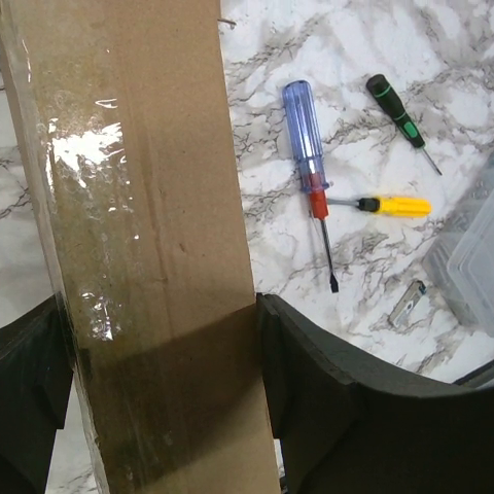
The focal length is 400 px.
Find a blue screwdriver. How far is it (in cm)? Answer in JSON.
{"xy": [297, 93], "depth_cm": 34.4}
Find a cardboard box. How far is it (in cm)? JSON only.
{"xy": [114, 81], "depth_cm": 11.2}
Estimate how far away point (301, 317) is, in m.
0.11
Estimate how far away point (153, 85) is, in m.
0.12
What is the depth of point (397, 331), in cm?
45.0
